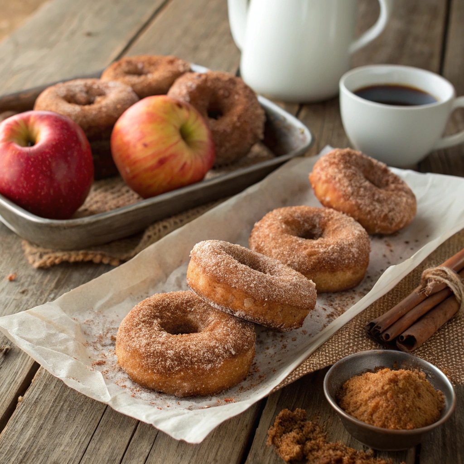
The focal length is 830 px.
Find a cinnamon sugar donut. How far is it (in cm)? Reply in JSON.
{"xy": [184, 345], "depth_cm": 46.2}
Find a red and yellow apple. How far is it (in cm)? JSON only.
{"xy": [161, 145], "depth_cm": 61.2}
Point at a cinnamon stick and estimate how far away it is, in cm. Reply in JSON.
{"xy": [427, 325], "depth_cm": 50.0}
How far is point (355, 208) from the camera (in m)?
0.590
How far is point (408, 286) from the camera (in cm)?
55.1
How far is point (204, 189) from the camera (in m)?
0.607
